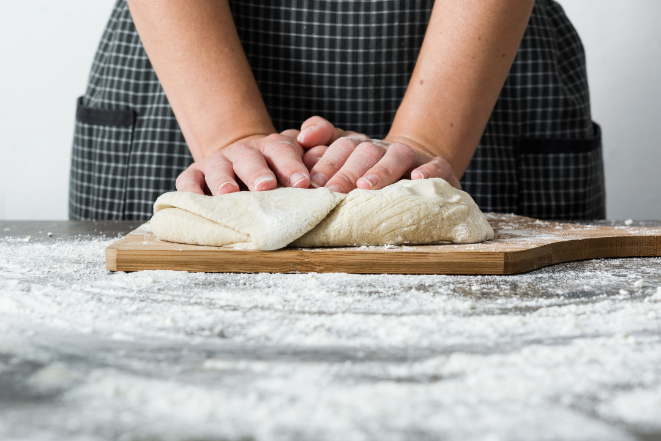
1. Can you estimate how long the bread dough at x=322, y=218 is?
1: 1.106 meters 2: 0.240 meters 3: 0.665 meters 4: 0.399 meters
2
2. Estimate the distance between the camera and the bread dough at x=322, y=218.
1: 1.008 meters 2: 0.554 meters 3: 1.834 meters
2
